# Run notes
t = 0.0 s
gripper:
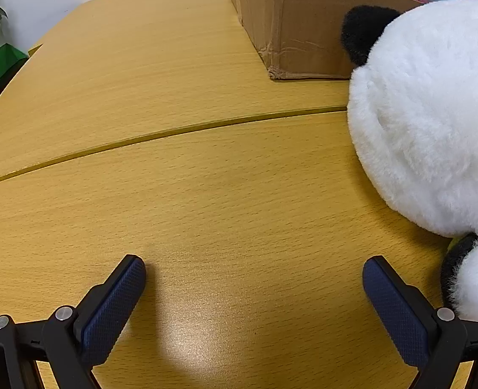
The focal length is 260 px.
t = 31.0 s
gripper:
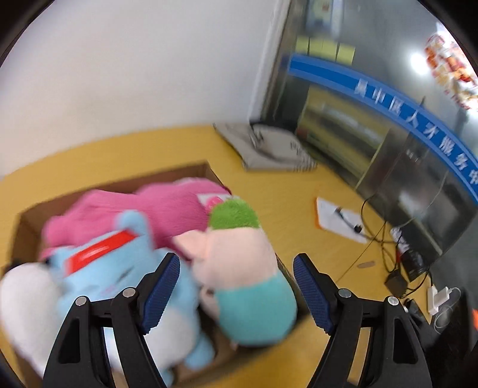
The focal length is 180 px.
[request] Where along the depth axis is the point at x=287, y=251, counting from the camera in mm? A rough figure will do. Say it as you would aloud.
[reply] Three hundred sixty millimetres.
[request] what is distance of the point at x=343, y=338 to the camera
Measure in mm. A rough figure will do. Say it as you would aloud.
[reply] Forty-two millimetres.
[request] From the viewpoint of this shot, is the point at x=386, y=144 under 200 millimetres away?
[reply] Nope.
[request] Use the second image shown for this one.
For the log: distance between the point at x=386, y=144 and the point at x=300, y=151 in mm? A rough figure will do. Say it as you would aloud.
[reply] Three hundred fifty-eight millimetres.
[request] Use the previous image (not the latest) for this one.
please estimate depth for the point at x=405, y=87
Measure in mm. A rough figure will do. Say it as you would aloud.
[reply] Seventy-nine millimetres.
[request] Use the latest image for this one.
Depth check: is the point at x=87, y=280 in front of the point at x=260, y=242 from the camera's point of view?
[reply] Yep.
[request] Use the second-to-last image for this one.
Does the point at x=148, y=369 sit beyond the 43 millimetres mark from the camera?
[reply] Yep.
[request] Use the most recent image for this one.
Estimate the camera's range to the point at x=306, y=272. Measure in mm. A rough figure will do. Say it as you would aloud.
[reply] Eighty-six millimetres.
